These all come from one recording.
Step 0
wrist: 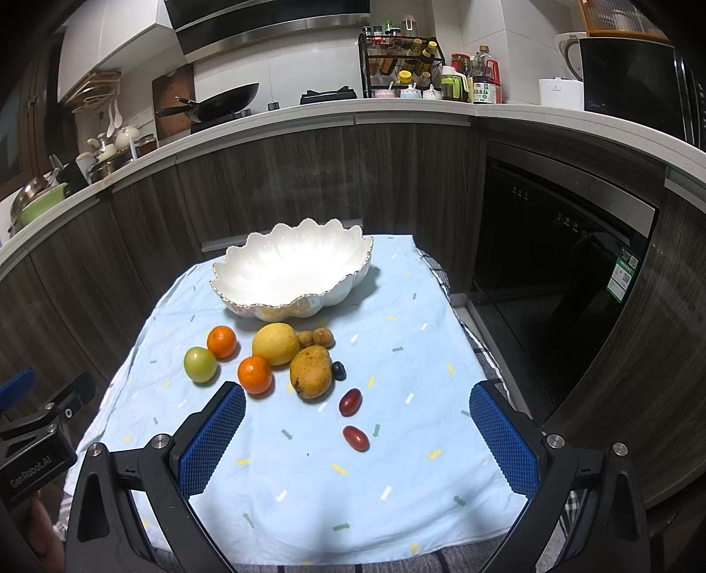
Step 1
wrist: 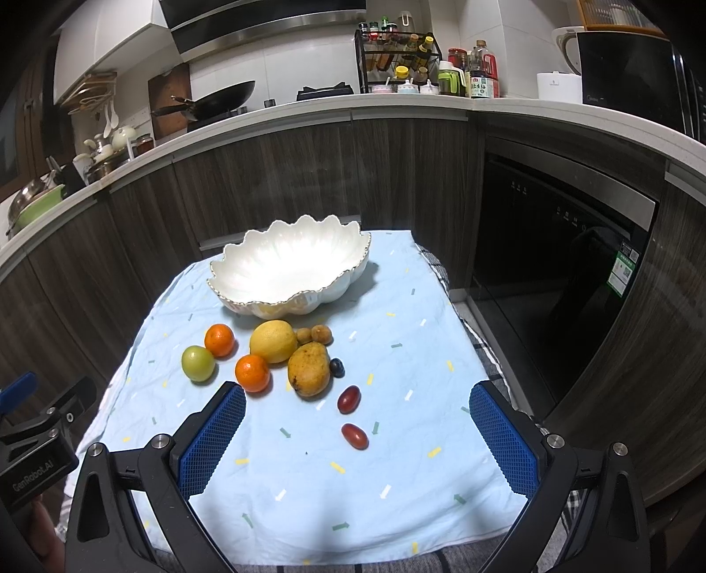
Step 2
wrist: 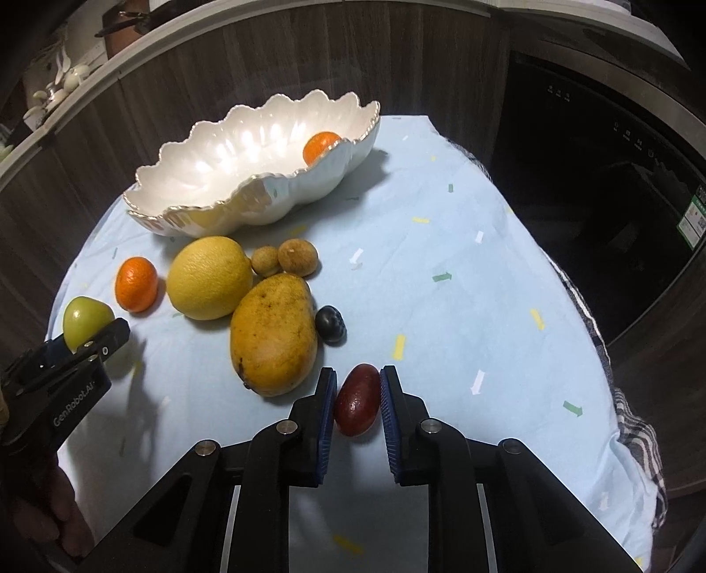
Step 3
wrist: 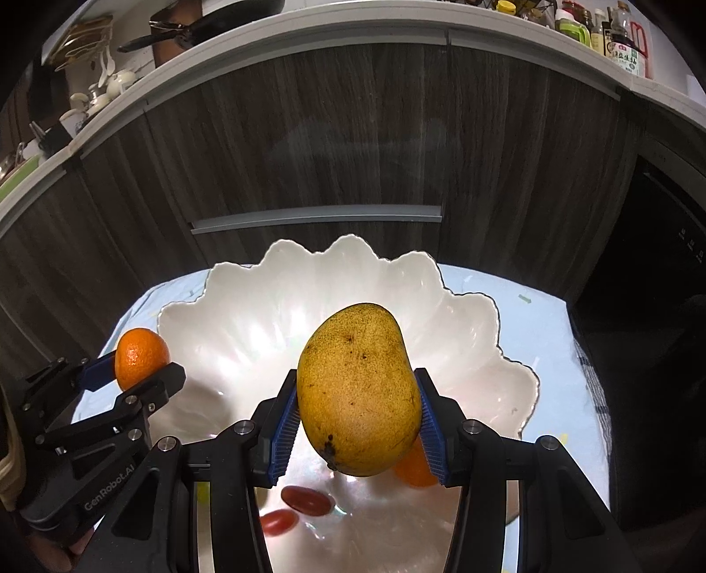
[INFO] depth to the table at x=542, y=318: 218 mm
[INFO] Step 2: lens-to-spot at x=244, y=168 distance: 292 mm
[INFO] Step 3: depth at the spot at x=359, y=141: 398 mm
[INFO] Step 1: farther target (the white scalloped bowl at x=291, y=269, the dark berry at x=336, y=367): The white scalloped bowl
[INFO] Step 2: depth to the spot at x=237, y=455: 64 mm
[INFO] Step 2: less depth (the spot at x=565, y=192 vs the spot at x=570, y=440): The spot at x=570, y=440
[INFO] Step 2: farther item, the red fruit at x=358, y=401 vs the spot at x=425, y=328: The spot at x=425, y=328
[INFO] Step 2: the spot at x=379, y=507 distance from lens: 102 mm
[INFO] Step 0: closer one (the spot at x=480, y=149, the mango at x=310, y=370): The mango at x=310, y=370
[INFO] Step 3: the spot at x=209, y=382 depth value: 204 mm
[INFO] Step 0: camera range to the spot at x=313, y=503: 194 mm
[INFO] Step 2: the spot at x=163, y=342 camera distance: 162 mm
